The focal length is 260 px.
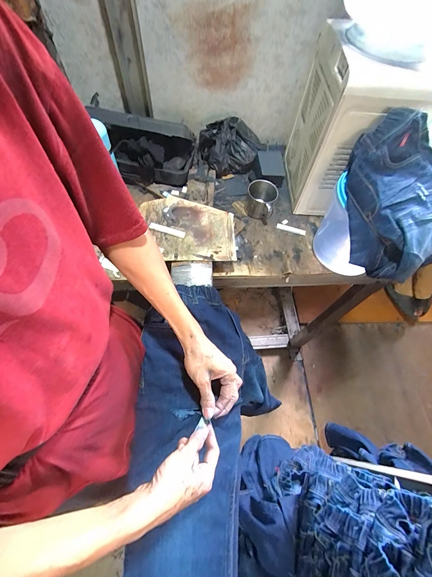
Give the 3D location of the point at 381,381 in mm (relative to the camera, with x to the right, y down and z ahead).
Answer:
(931, 524, 1480)

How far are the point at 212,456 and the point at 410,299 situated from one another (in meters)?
1.654

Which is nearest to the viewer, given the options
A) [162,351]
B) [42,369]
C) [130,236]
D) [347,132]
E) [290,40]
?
[42,369]

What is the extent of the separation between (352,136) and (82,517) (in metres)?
0.783

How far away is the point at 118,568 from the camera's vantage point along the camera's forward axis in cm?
112.6

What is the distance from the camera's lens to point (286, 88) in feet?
2.724

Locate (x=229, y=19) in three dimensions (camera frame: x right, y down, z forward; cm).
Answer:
(3.6, -70.0, 68.4)

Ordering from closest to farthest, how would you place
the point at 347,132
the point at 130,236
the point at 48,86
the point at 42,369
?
the point at 48,86
the point at 42,369
the point at 130,236
the point at 347,132

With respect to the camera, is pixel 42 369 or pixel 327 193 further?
pixel 327 193

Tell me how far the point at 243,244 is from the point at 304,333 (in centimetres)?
68.5

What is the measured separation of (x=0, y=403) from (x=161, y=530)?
0.354 metres

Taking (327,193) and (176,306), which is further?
(327,193)

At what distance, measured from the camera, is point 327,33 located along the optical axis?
0.545 m

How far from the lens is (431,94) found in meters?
0.505

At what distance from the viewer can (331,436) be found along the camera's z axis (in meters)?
1.243

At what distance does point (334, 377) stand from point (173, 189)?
4.190ft

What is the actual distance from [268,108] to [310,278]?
1.973 ft

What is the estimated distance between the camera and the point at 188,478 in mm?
340

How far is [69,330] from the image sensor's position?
0.279 metres

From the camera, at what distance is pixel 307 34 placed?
704 mm

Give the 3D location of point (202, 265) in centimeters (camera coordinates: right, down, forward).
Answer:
(-3.3, -5.4, 61.9)

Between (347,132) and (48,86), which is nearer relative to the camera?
(48,86)

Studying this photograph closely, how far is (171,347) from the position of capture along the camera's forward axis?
51.0cm
